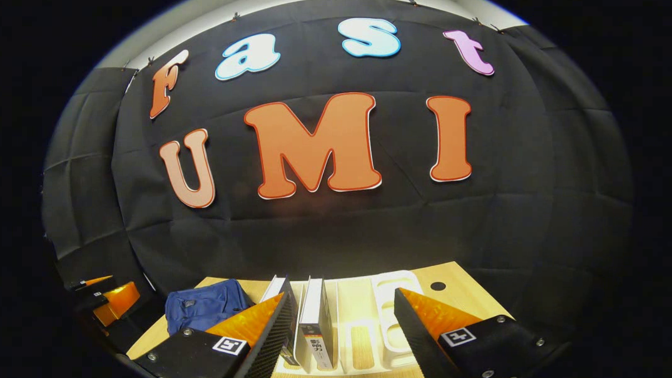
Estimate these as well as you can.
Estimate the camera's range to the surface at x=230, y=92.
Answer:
504 mm.
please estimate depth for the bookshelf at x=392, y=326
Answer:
283 mm.
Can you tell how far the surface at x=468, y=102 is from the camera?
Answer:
510 mm.
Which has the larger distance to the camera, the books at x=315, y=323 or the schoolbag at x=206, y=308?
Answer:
The schoolbag.
